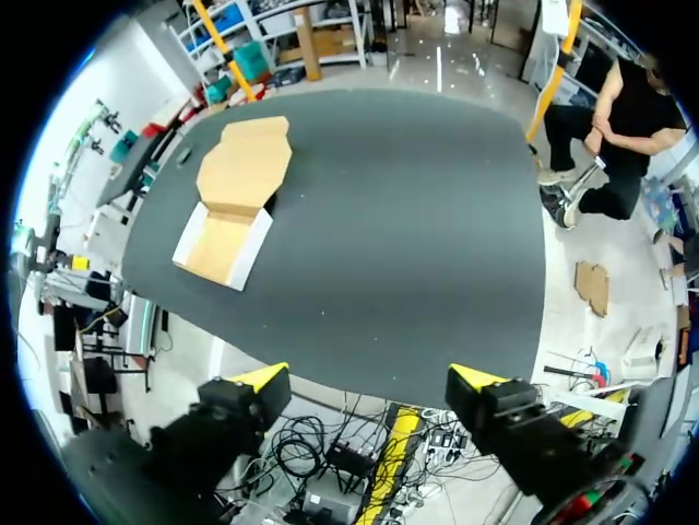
<question>How far away from the viewer does the surface at column 500, row 163 sit?
a) 267 centimetres
b) 138 centimetres
c) 71 centimetres
d) 37 centimetres</question>
<answer>d</answer>
<question>The surface at column 286, row 450 is how far from the camera?
a) 39 centimetres
b) 120 centimetres
c) 57 centimetres
d) 82 centimetres</question>
<answer>d</answer>
<question>Please compute the straight-line distance between the surface at column 470, row 225 and the surface at column 500, row 163.
a) 33 centimetres
b) 19 centimetres
c) 59 centimetres</question>
<answer>b</answer>
<question>Depth of the surface at column 331, row 130 from the viewer?
a) 17 centimetres
b) 27 centimetres
c) 44 centimetres
d) 69 centimetres</question>
<answer>c</answer>
<question>what depth is the surface at column 368, row 142 at
a) 20 centimetres
b) 41 centimetres</question>
<answer>b</answer>
<question>Answer this for the image: the surface at column 268, row 246 closer to the camera than the surface at column 413, row 93?
a) No
b) Yes</question>
<answer>b</answer>
<question>Tell me the distance from the viewpoint to the surface at column 470, row 225.
a) 16 centimetres
b) 34 centimetres</question>
<answer>b</answer>
<question>Tell me the distance between the surface at column 331, row 130 and the surface at column 286, row 450.
a) 58 centimetres
b) 125 centimetres</question>
<answer>b</answer>
